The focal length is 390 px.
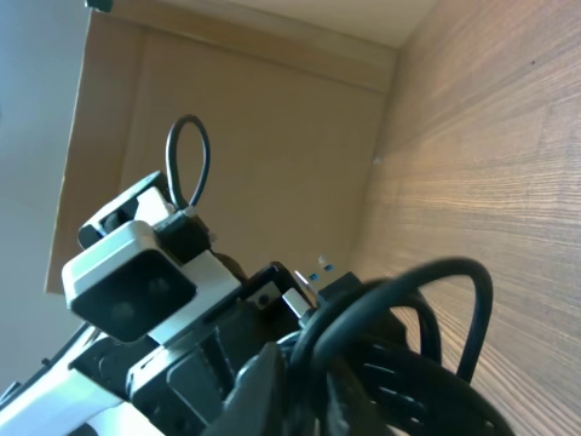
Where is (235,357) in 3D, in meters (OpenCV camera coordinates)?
(-0.024, 0.062, 0.175)

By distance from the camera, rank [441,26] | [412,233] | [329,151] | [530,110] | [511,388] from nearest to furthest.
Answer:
[511,388] → [530,110] → [412,233] → [441,26] → [329,151]

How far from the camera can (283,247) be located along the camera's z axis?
3.164 ft

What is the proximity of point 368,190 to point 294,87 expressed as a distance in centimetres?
30.2

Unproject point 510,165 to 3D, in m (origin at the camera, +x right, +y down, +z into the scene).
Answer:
(0.219, -0.052, 0.381)

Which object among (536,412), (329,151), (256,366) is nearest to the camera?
(256,366)

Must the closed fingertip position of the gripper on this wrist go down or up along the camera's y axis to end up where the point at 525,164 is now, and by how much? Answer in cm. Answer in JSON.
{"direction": "up", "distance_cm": 8.5}

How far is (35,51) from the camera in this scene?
40.51 inches

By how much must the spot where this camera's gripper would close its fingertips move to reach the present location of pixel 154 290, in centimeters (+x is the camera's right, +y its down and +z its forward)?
(-6.0, -0.4, 7.3)

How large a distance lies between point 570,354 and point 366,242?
59.5 centimetres

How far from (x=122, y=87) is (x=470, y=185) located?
843 millimetres

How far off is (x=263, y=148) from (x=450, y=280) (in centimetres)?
61.1

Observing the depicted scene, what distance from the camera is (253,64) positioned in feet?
3.067

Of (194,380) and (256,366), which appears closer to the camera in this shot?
(256,366)

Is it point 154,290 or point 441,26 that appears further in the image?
point 441,26

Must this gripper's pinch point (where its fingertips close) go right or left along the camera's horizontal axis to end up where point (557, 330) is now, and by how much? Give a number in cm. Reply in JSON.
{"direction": "right", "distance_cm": 19.2}

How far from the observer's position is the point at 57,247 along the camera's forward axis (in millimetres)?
996

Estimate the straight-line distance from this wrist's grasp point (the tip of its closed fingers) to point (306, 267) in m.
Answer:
0.876

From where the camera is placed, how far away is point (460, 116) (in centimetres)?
51.3

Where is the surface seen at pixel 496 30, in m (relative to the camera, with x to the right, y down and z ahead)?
(0.251, -0.227, 0.465)

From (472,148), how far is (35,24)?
111.5 centimetres

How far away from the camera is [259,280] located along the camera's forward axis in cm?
20.8

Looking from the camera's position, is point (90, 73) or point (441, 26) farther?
point (90, 73)

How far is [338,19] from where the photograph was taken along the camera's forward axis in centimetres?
86.1

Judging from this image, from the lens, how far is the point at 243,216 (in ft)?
3.156

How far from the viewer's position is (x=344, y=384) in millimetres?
70

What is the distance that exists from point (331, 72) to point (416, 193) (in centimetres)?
45.0
